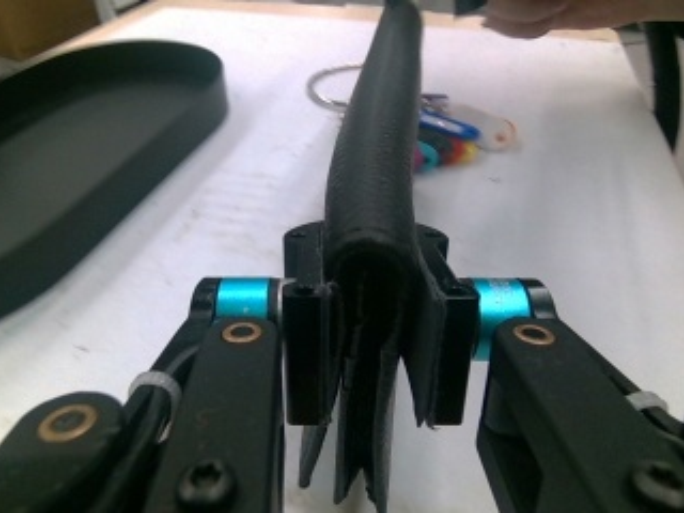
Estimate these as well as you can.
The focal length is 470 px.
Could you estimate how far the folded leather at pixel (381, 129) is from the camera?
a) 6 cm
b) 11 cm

b

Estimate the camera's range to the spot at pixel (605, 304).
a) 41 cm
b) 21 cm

b

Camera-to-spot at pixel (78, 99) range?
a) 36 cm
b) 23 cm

a

